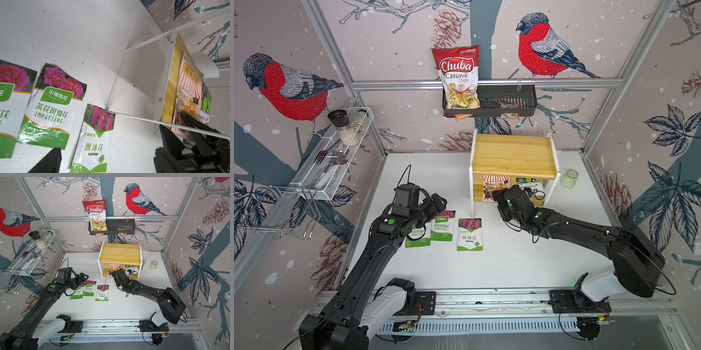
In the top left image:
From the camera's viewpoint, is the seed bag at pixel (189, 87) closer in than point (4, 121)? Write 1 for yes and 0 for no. 0
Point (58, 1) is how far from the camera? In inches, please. ~9.7in
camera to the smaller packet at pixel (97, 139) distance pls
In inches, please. ~11.4in
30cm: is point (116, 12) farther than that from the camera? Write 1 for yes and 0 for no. 1
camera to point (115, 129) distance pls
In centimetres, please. ~33.9cm
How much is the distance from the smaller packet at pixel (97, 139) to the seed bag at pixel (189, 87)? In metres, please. ~0.263m
